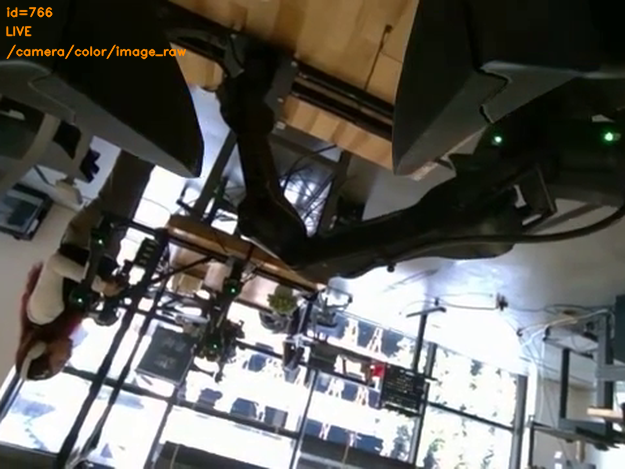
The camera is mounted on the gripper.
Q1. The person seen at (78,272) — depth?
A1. 6.8 ft, roughly.

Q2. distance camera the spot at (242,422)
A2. That's 13.5 ft.

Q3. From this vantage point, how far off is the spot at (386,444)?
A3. 14.3 ft or so.

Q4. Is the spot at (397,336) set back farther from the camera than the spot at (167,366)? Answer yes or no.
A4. yes

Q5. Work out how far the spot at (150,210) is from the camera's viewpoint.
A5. Close to 12.4 ft.

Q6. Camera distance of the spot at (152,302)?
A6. Roughly 10.8 ft from the viewpoint.

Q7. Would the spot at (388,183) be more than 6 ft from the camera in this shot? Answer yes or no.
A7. yes

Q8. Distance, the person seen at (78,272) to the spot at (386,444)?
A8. I get 11.8 ft.

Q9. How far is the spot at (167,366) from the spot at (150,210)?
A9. Close to 4.4 ft.

